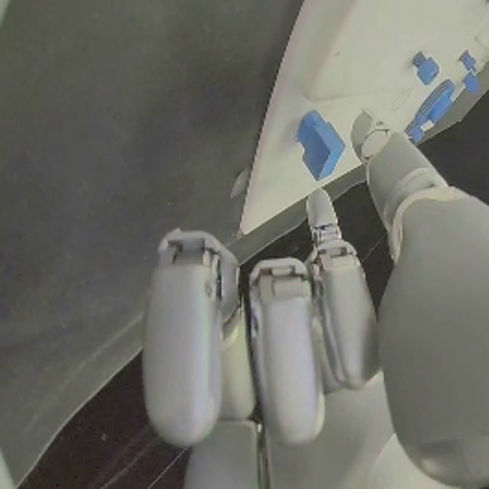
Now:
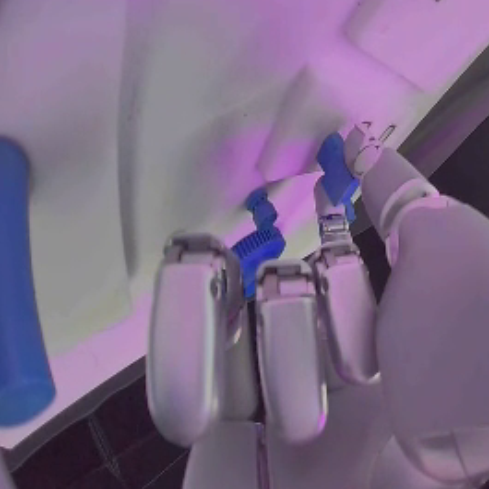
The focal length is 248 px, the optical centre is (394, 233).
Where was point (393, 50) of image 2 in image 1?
out of view
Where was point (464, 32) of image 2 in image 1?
out of view
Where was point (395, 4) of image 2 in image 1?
out of view
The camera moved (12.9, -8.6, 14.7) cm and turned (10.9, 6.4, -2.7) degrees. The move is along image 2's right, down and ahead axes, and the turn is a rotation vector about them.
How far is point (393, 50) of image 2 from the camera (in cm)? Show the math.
Match in image 1: out of view, so can't triangulate
Estimated depth ≈ 10.7 cm
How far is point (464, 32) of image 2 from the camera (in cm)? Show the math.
Match in image 1: out of view, so can't triangulate
Estimated depth ≈ 13.9 cm
